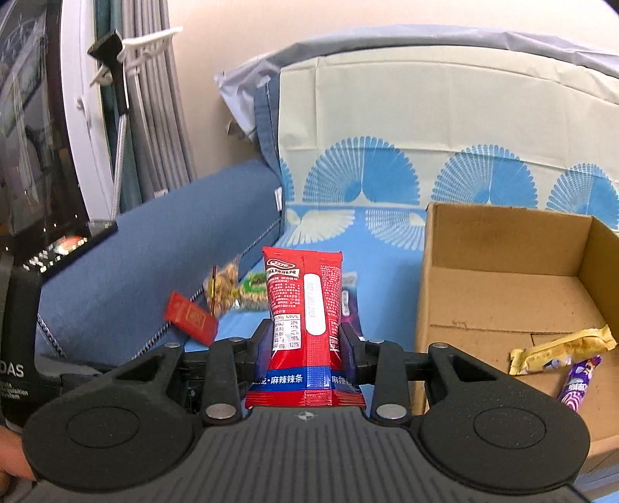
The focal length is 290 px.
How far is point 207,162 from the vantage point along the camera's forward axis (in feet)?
3.230

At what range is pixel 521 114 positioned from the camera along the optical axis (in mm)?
454

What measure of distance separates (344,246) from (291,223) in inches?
7.12

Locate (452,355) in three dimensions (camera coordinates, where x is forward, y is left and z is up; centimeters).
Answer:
(8.0, -4.6, -3.1)

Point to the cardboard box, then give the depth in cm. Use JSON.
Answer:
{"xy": [503, 286], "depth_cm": 33.1}

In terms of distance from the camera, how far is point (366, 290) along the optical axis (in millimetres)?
428

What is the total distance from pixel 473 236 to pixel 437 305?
0.116m

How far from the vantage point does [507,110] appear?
466 millimetres

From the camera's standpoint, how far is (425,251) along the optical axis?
249 millimetres

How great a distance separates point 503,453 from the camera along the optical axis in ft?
0.119

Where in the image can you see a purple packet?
[578,381]

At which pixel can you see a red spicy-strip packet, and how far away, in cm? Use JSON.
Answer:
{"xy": [304, 310], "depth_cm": 14.3}

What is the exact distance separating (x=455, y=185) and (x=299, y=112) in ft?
1.308

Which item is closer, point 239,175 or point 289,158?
point 239,175

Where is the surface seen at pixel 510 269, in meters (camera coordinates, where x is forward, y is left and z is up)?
(0.349, -0.299, -0.015)

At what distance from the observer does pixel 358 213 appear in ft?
2.143

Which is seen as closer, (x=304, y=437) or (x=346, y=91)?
(x=304, y=437)

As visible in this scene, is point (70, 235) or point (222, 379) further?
point (70, 235)

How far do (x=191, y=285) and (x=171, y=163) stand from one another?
27.43 inches

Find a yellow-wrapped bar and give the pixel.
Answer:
(561,350)

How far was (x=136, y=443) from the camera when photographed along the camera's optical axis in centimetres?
4.1
